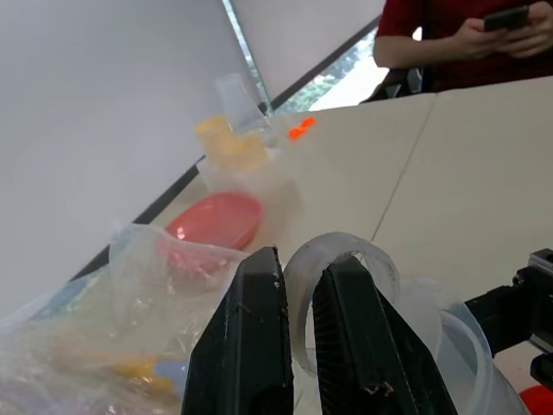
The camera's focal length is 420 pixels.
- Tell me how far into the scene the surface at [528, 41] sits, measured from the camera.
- The camera is 893 millimetres from the surface at [528, 41].
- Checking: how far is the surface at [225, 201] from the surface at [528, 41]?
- Around 740 millimetres.
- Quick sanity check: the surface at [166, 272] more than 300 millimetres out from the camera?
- Yes.
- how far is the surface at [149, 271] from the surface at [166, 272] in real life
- Approximately 23 millimetres.
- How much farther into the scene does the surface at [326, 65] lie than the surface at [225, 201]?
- Something like 803 millimetres.
